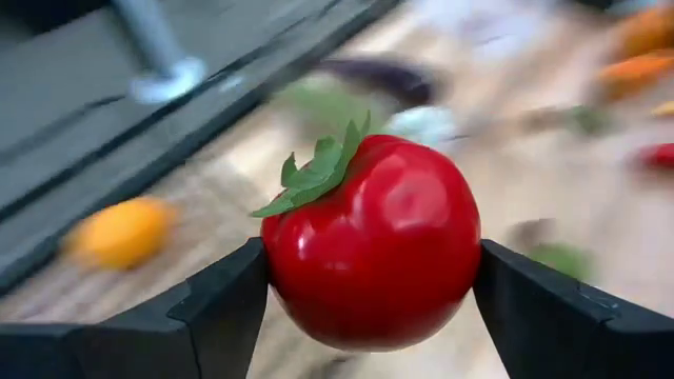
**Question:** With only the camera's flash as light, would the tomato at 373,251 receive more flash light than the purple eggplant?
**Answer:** yes

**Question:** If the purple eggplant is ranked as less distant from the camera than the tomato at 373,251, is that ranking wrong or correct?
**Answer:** wrong

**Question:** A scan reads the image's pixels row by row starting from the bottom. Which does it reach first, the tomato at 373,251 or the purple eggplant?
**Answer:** the tomato

